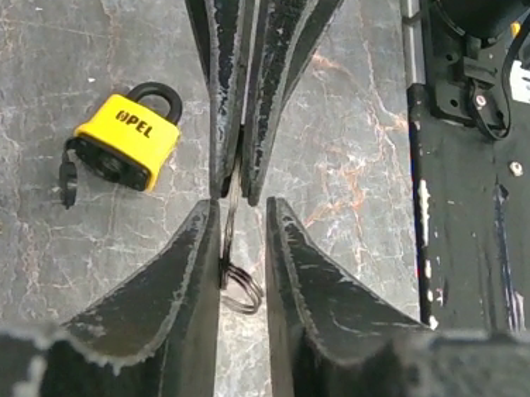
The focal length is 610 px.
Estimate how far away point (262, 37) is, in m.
0.136
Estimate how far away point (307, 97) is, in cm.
41.1
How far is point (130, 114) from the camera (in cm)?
33.4
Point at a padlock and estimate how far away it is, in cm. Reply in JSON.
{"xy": [126, 140], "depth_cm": 32.5}
